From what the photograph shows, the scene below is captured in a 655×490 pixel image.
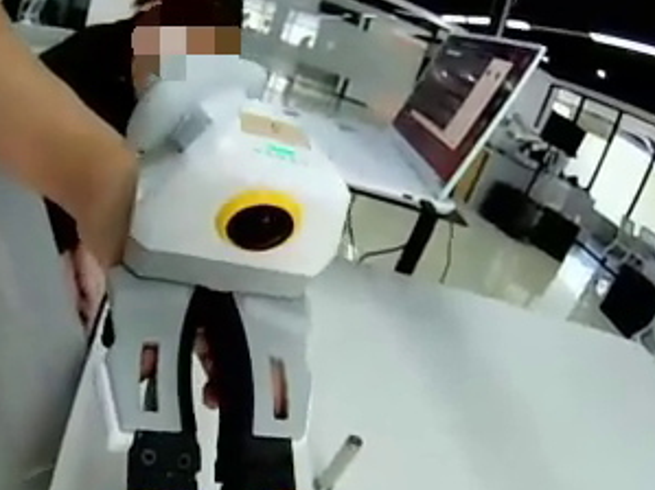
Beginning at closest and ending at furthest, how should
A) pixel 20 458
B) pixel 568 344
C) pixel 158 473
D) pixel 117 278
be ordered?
1. pixel 158 473
2. pixel 117 278
3. pixel 20 458
4. pixel 568 344

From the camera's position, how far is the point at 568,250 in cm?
492.9

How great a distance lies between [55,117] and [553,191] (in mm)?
5697

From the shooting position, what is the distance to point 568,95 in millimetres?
5511

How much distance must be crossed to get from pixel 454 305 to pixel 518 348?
125mm

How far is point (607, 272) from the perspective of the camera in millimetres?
4728

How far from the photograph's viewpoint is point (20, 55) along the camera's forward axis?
202 millimetres

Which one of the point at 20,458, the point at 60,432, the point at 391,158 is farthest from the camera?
the point at 391,158

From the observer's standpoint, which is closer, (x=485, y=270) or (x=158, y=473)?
(x=158, y=473)

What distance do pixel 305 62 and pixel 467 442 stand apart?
5.261 meters

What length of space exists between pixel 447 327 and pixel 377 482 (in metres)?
0.337

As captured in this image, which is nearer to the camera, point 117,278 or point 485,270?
point 117,278

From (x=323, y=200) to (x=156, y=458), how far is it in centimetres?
9.9

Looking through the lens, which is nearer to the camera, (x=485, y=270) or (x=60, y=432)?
(x=60, y=432)

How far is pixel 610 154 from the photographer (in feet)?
16.746

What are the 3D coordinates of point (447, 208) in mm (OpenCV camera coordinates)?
(155, -48, 579)

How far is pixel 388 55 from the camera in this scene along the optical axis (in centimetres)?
523.3

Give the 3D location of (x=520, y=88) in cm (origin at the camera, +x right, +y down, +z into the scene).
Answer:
(24.2, -19.3, 51.3)

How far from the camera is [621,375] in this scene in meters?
0.782

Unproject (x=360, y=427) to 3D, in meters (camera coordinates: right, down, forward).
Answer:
(0.034, 0.160, 0.390)

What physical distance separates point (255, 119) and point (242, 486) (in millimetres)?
125

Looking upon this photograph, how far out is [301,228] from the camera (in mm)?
149

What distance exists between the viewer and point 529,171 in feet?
16.517
